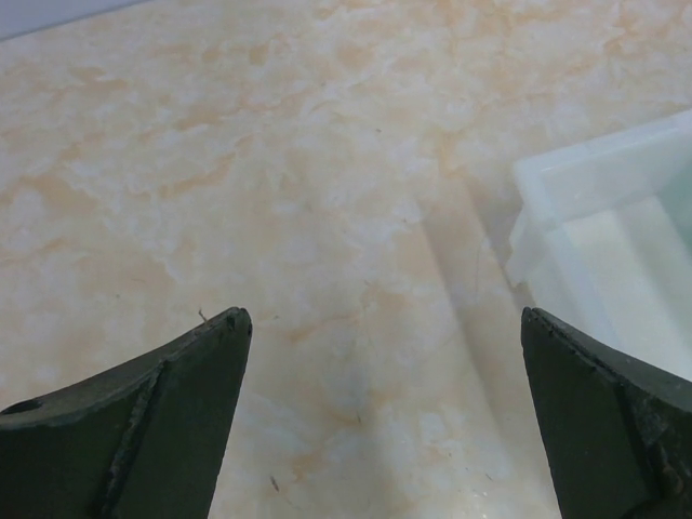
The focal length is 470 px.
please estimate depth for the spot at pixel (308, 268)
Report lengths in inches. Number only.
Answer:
11.6
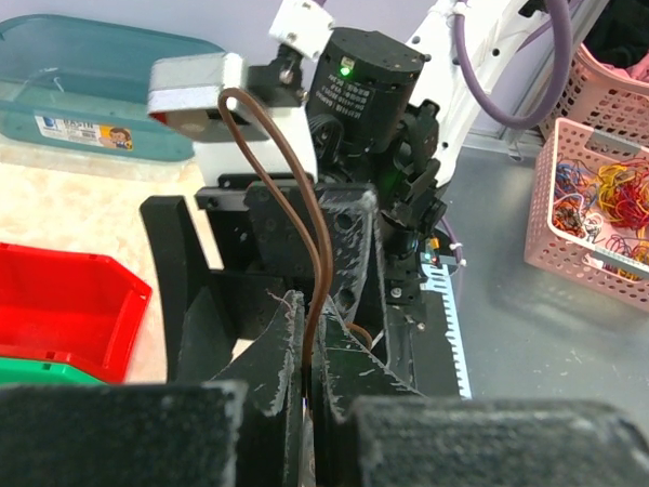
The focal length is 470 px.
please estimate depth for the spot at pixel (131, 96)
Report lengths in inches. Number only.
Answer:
30.1
